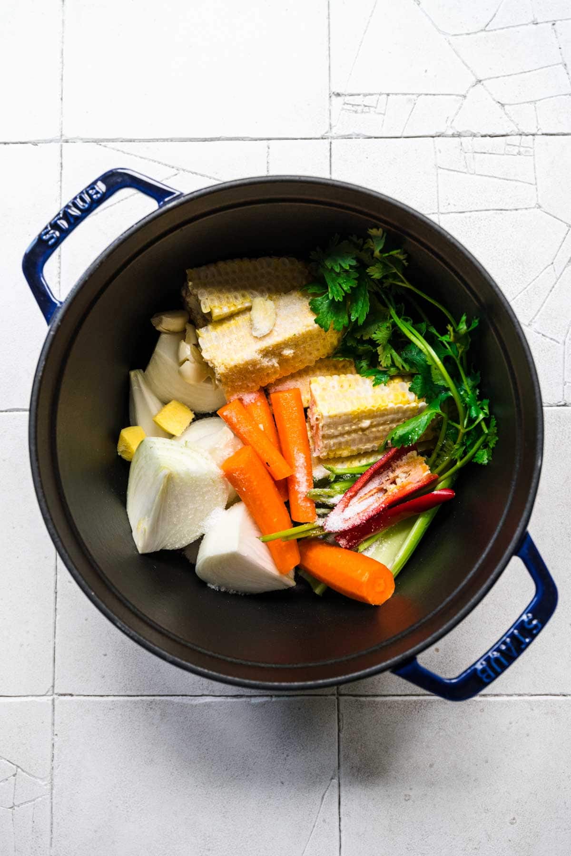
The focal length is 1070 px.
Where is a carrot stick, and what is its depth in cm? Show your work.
Position in the image: (295, 452)
Edge pixels: (285, 390), (306, 522)
Size in pixels = sqrt((306 - 285)**2 + (522 - 390)**2) = 134 px
Actual size ~ 7.3 cm
Distance = focal length * actual size / size in pixels = 1070 * 7.3 / 134 = 58.3 cm
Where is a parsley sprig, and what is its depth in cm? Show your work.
Position in the image: (405, 345)
Edge pixels: (333, 237), (485, 463)
Size in pixels = sqrt((485 - 333)**2 + (463 - 237)**2) = 272 px
Actual size ~ 14.6 cm
Distance = focal length * actual size / size in pixels = 1070 * 14.6 / 272 = 57.4 cm
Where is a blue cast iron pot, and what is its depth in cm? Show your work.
Position in the image: (169, 580)
Edge pixels: (53, 221), (498, 675)
Size in pixels = sqrt((498 - 53)**2 + (675 - 221)**2) = 636 px
Actual size ~ 32.8 cm
Distance = focal length * actual size / size in pixels = 1070 * 32.8 / 636 = 55.2 cm
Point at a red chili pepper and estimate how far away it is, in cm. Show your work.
Position in the image: (392, 517)
Edge pixels: (337, 542), (453, 491)
Size in pixels = sqrt((453 - 337)**2 + (542 - 491)**2) = 127 px
Actual size ~ 6.9 cm
Distance = focal length * actual size / size in pixels = 1070 * 6.9 / 127 = 58.1 cm
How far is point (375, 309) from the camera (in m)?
0.578
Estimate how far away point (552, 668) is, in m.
0.630
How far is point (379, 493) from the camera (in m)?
0.580
